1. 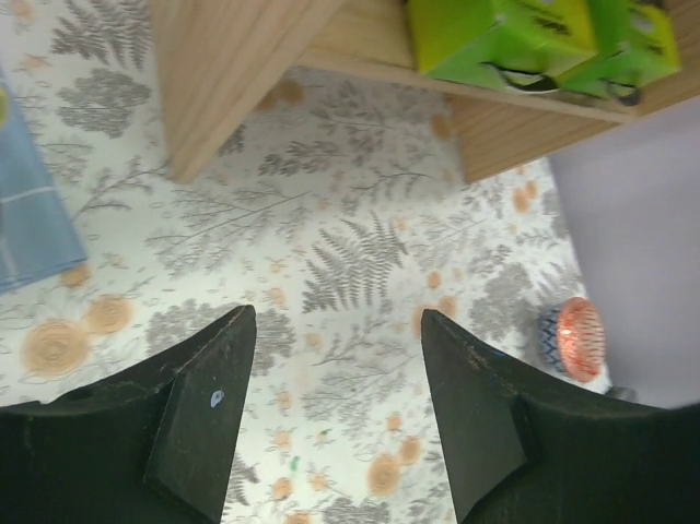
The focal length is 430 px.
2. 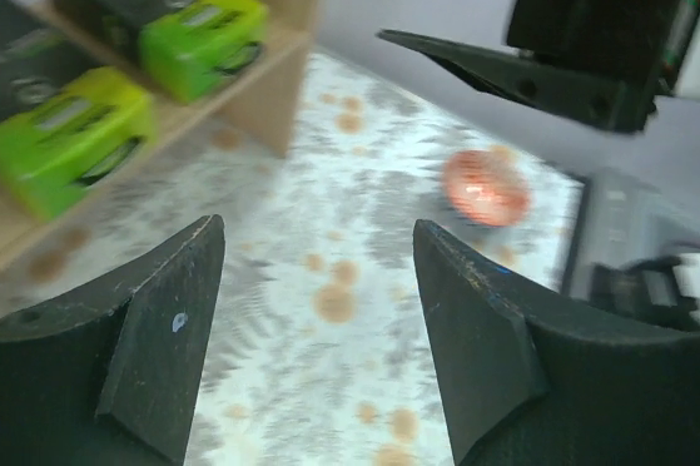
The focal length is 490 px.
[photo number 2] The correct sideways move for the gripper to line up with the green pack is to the left.
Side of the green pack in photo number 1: right.
